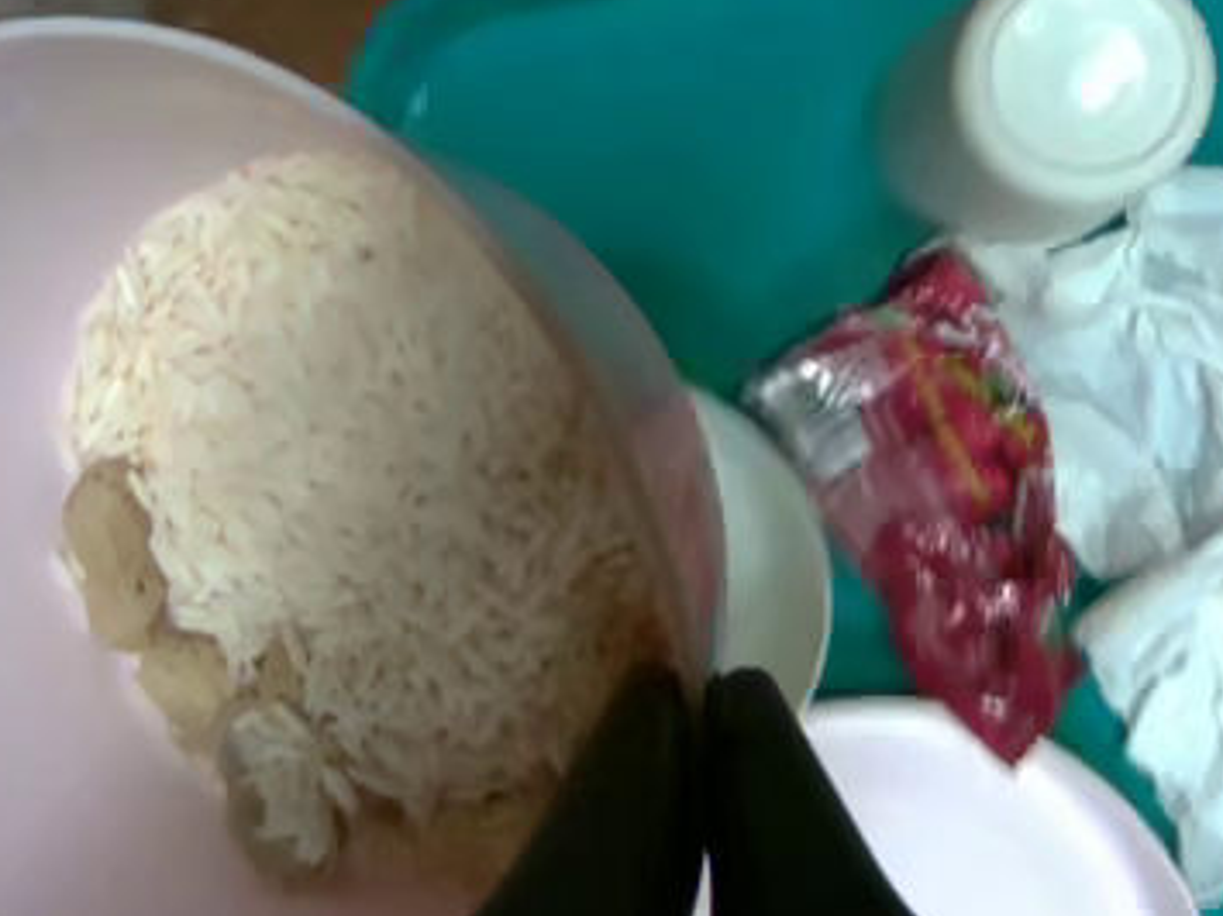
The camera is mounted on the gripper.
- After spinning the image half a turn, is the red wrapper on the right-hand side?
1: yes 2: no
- 2
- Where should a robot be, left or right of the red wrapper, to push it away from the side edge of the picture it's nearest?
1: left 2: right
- 2
